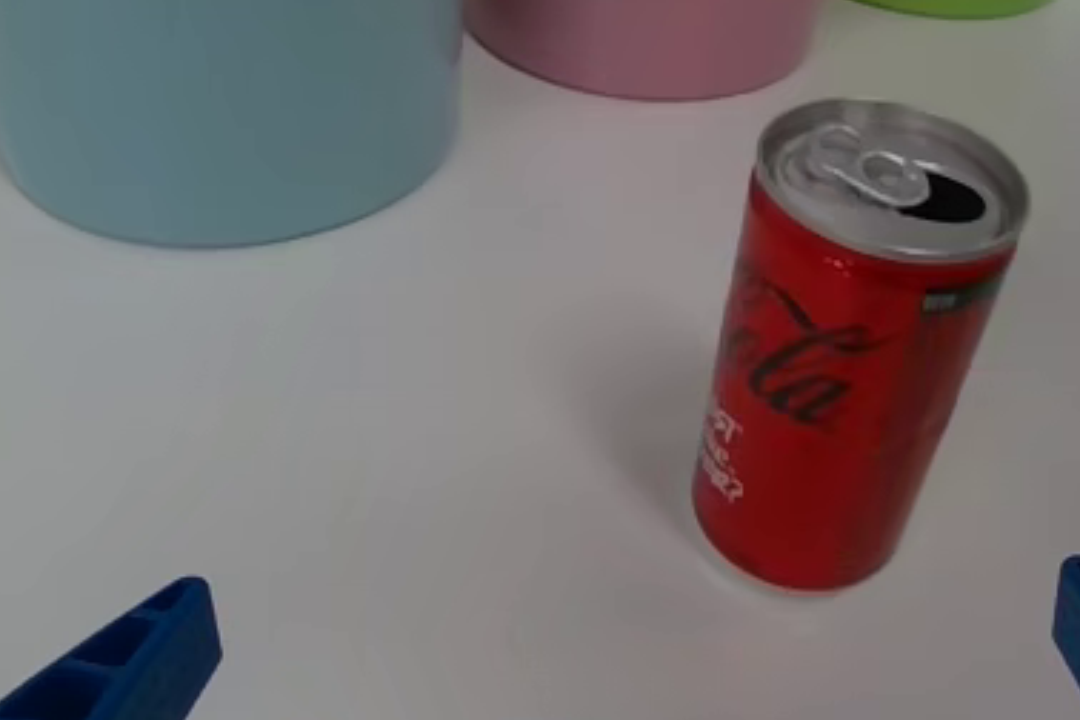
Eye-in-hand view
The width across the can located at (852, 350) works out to 0.050 meters.
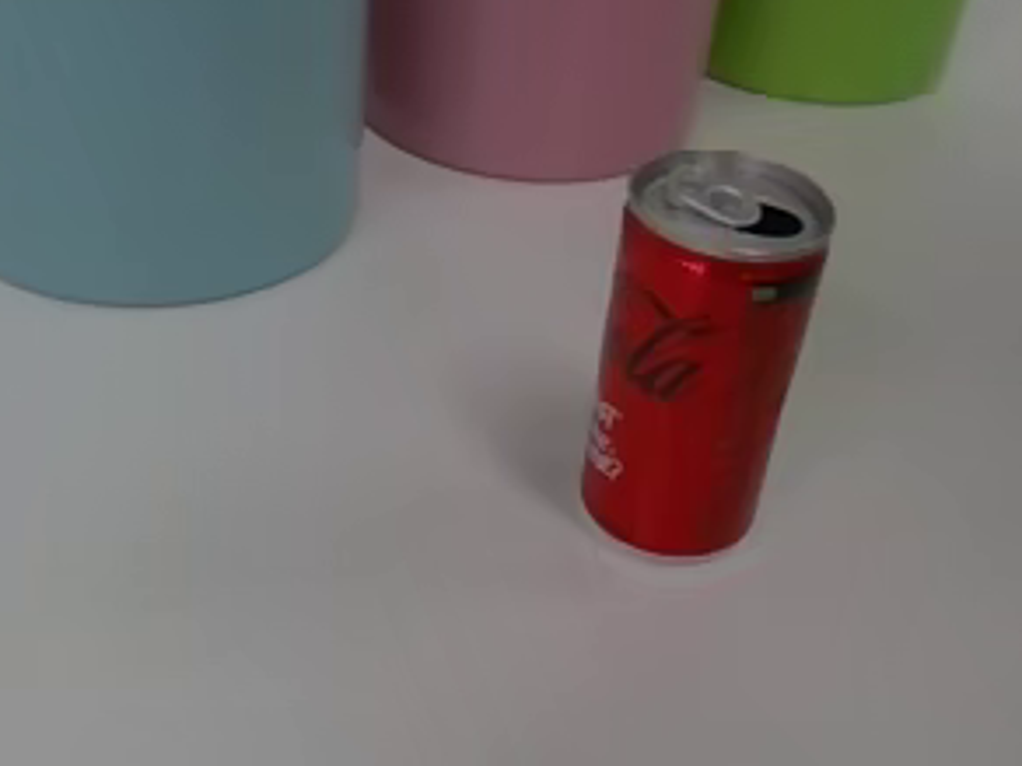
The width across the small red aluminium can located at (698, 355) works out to 0.050 meters.
